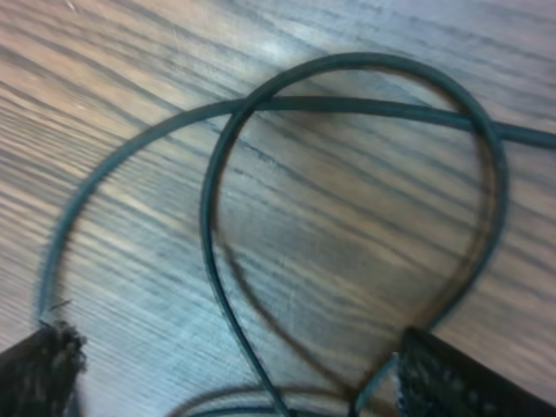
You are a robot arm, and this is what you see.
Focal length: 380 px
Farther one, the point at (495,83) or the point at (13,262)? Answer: That would be the point at (13,262).
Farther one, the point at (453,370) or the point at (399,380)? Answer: That would be the point at (399,380).
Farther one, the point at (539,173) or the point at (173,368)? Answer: That would be the point at (173,368).
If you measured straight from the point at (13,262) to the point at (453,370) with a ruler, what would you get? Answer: Just about 14.9cm.
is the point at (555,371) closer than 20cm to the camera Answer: Yes
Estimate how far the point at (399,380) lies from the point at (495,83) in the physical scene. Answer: It's about 9.9cm.
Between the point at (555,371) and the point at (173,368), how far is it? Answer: About 12.9cm, straight-line.
